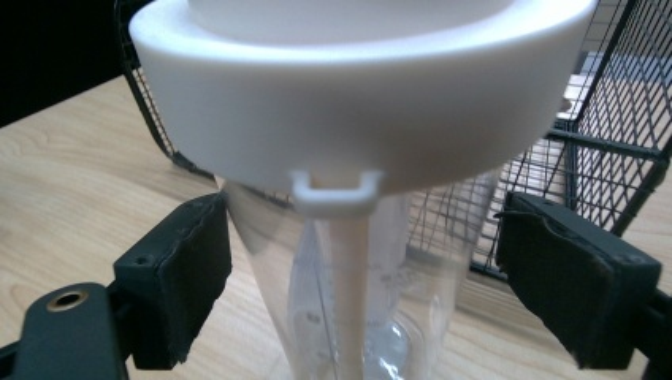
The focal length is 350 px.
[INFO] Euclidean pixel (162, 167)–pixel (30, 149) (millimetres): 166
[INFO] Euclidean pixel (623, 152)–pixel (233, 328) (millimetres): 201
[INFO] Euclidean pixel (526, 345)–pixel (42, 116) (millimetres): 546
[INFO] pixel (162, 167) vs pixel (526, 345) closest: pixel (526, 345)
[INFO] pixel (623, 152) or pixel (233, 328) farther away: pixel (233, 328)
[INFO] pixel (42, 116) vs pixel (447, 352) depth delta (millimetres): 245
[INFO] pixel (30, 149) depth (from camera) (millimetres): 359
